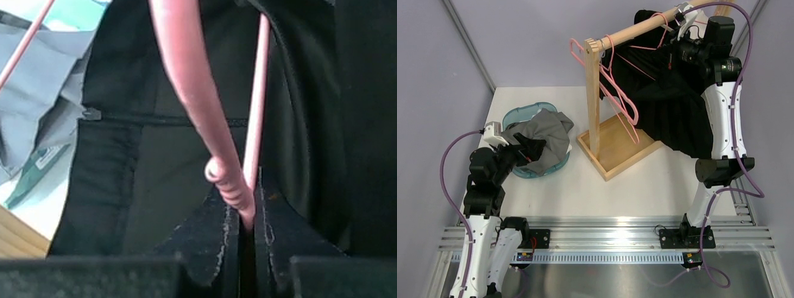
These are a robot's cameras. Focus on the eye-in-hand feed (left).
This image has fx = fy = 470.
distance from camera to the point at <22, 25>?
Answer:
69.2 centimeters.
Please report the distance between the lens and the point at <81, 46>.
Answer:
62.5 centimeters.
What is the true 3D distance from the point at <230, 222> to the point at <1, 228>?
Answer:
36.0 centimeters.
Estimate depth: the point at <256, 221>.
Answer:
9.9 centimeters.
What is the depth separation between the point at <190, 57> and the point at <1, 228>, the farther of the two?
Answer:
34.1 centimeters.
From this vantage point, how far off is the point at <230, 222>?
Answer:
9.7 centimeters.
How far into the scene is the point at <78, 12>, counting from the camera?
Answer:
70.3 centimeters.
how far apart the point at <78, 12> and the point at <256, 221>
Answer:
67.0 centimeters.
